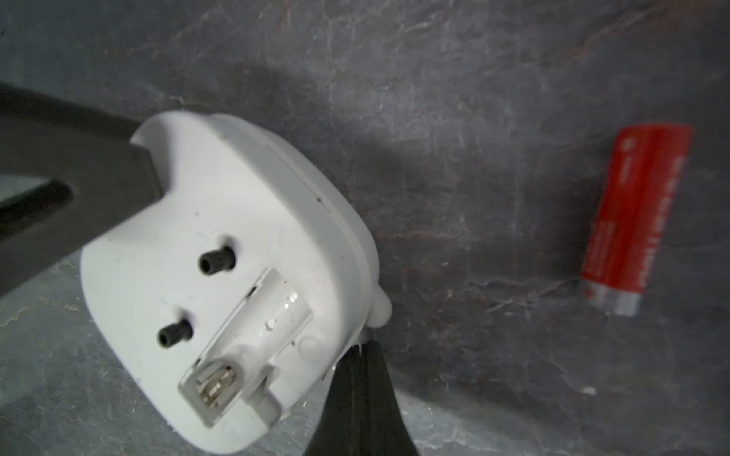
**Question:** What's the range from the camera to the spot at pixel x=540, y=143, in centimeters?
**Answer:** 8.1

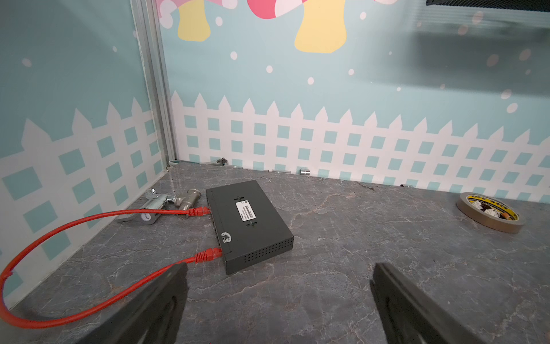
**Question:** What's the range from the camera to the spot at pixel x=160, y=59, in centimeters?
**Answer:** 42.0

